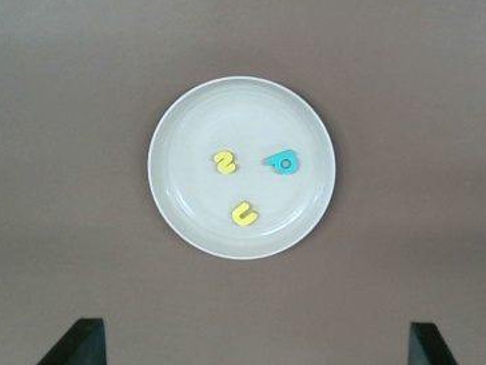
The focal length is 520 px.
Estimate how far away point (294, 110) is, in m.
0.547
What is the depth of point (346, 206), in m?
0.577
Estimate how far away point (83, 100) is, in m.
0.559
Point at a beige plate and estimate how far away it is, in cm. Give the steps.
Location: (172, 203)
Opposite edges: (157, 125), (326, 210)
Span in the image = √((326 - 157)² + (210 - 125)²) = 189 px
True span ≈ 20.1 cm
Distance from the camera = focal length × true span / span in the image = 520 × 20.1 / 189 = 55.3 cm
